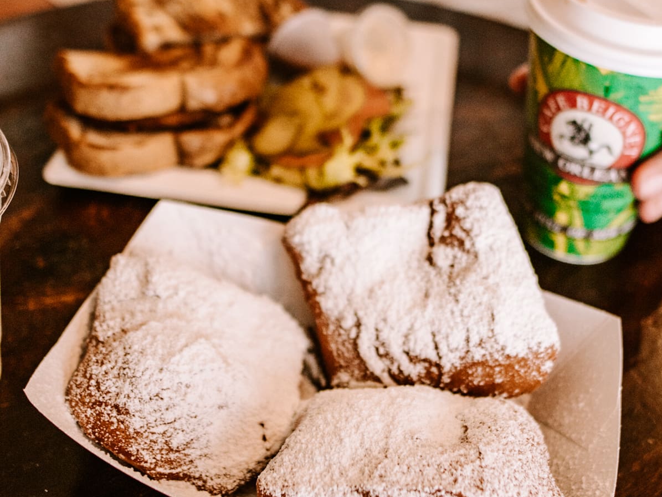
Euclidean distance the white plastic cup lid at (632, 11) to the toasted bread slice at (162, 80): 22.8 cm
